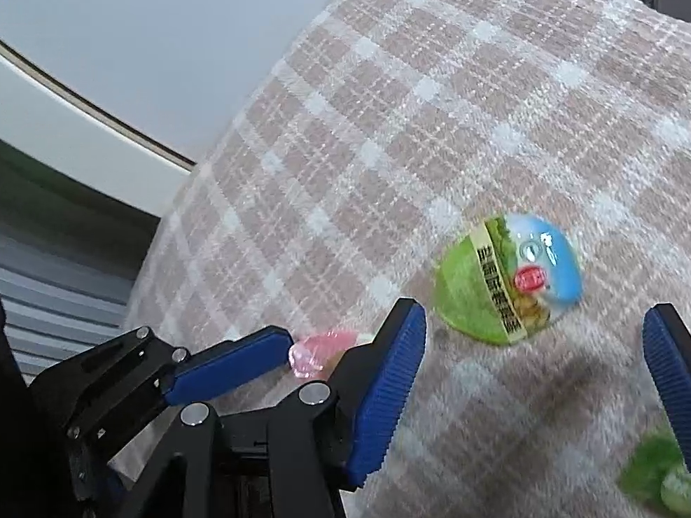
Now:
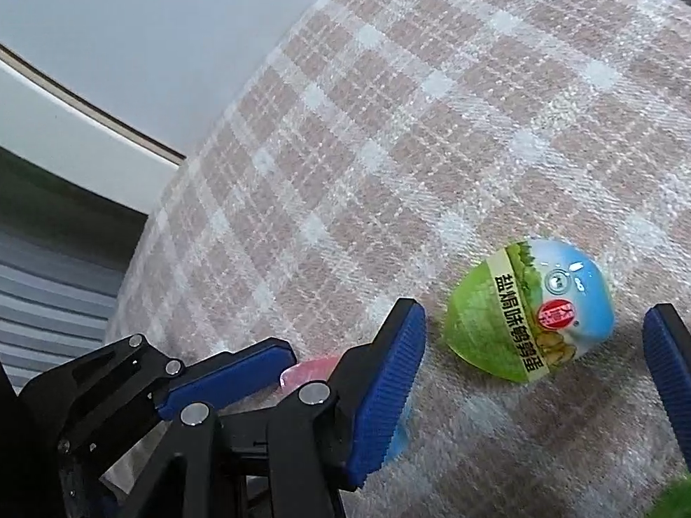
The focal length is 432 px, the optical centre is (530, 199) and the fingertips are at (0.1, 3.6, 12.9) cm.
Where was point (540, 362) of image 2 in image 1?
[518, 324]
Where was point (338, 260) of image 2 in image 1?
[341, 246]
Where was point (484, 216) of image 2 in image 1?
[468, 201]
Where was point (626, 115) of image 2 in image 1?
[593, 108]
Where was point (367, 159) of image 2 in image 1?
[365, 156]
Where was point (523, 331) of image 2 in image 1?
[502, 295]
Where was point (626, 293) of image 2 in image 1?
[594, 263]
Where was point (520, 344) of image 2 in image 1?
[500, 308]
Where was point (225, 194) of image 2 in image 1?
[235, 194]
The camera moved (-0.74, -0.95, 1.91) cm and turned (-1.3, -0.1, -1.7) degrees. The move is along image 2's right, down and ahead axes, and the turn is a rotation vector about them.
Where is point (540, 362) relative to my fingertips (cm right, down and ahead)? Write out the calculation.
Match in image 1: (518, 324)
Lens distortion: too large to triangulate
Estimated depth ≈ 11.6 cm
Right of the camera ≈ 0.3 cm
Down from the camera ≈ 4.6 cm
From the fingertips = (right, down, depth) − fingertips = (0.3, 4.6, 11.6) − (0.1, 3.6, 12.9) = (0.2, 1.0, -1.3) cm
Is that point where the fingertips would close? yes
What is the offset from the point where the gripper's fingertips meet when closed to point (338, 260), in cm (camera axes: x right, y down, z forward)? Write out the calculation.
Match in image 1: (341, 246)
Lens distortion: significant, but it mostly cancels in the depth
With the camera's turn undone = (341, 246) rotated by (1.3, 0.1, 1.7) degrees = (341, 230)
Shift in y = 230 − 260 = -30 px
Pixels from centre = 230 − 199 = 31 px
Depth = (focal length × move down − pixels from centre × move ahead) / shift = (432 × (-0.95) − 31 × 1.91) / (-30) = (-410.4 − 59.21) / (-30) = -469.61 / (-30) = 15.7 cm
Right of the camera ≈ -7.5 cm
Down from the camera ≈ 2.4 cm
From the fingertips = (right, down, depth) − fingertips = (-7.5, 2.4, 15.7) − (0.1, 3.6, 12.9) = (-7.6, -1.2, 2.8) cm
Is that point where the fingertips would close? no
